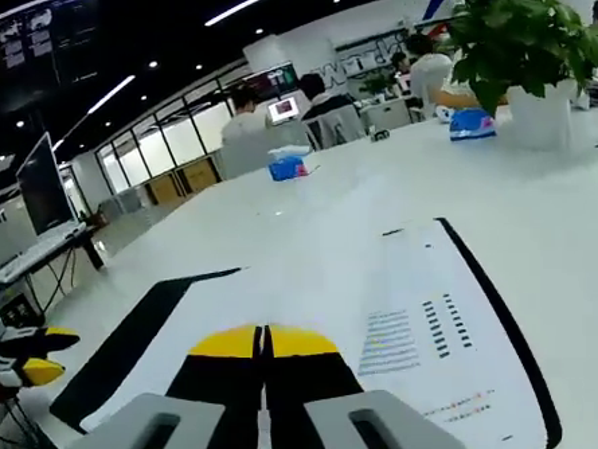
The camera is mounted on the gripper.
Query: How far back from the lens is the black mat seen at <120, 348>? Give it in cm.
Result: 30.2 cm
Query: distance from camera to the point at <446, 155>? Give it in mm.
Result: 562 mm
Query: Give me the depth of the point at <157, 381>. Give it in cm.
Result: 23.5 cm
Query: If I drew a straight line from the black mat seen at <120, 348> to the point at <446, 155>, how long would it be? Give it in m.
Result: 0.706 m
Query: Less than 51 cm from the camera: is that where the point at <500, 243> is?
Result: yes
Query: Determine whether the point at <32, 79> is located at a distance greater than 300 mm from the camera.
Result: yes
